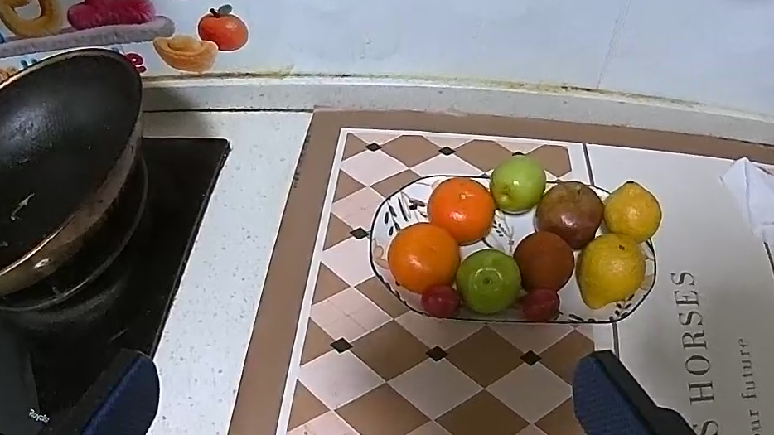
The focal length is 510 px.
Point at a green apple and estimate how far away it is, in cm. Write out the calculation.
Pixel: (518, 182)
Opposite edges: (517, 155), (517, 213)
Apparent size = 213 - 155 = 58 px
True size ~ 5.2 cm
Distance = focal length * true size / apparent size = 510 * 5.2 / 58 = 45.7 cm
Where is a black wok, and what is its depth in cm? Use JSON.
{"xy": [30, 171], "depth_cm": 49.1}
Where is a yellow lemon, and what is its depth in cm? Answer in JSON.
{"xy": [633, 212], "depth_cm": 40.3}
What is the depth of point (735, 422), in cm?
33.6
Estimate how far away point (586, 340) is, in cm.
40.7
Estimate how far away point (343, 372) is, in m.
0.41
